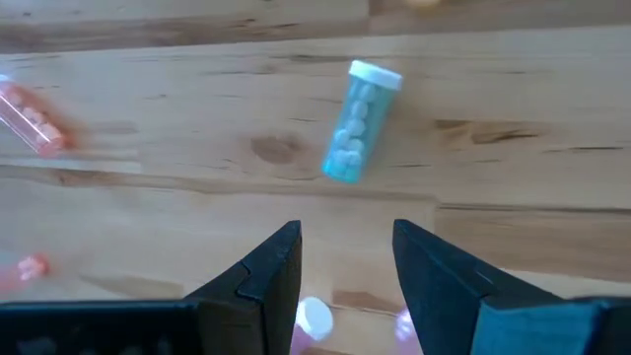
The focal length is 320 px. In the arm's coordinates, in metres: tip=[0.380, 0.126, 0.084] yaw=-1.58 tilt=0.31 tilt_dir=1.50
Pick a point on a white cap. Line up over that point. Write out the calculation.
White cap: at (378, 75)
Where the gripper would land: (386, 161)
Error right in the picture ≈ -0.005 m
Error up in the picture ≈ 0.049 m
Picture right, in the arm's axes = (cos(yaw), sin(yaw)) = (cos(-1.58), sin(-1.58)) = (-0.009, -1.000)
Picture up, in the arm's axes = (-sin(yaw), cos(yaw)) = (1.000, -0.009)
Move = error right × picture right + error up × picture up = -0.005 × (-0.009, -1.000) + 0.049 × (1.000, -0.009) = (0.049, 0.005) m
Target = tip + move = (0.380, 0.126) + (0.049, 0.005) = (0.429, 0.131) m
Length of the move = √(0.049² + 0.005²) = 0.049 m
Lined up to begin with (within 0.02 m)? 0.049 ≥ 0.02, so no
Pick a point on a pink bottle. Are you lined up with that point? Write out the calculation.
Pink bottle: at (23, 117)
Where the gripper would land: (386, 161)
Error right in the picture ≈ -0.273 m
Error up in the picture ≈ 0.016 m
Picture right, in the arm's axes = (cos(yaw), sin(yaw)) = (cos(-1.58), sin(-1.58)) = (-0.009, -1.000)
Picture up, in the arm's axes = (-sin(yaw), cos(yaw)) = (1.000, -0.009)
Move = error right × picture right + error up × picture up = -0.273 × (-0.009, -1.000) + 0.016 × (1.000, -0.009) = (0.018, 0.273) m
Target = tip + move = (0.380, 0.126) + (0.018, 0.273) = (0.398, 0.399) m
Length of the move = √(0.018² + 0.273²) = 0.274 m
Lined up (within 0.02 m)? 0.274 ≥ 0.02, so no
